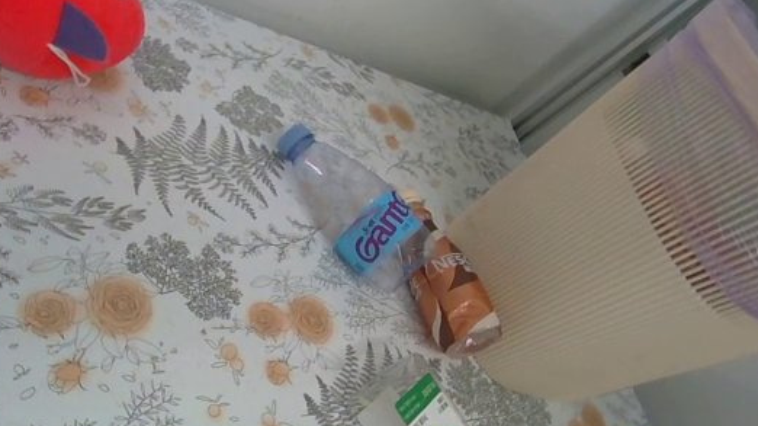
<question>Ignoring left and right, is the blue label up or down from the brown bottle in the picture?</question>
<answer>up</answer>
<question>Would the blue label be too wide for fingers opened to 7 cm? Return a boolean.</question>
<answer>false</answer>
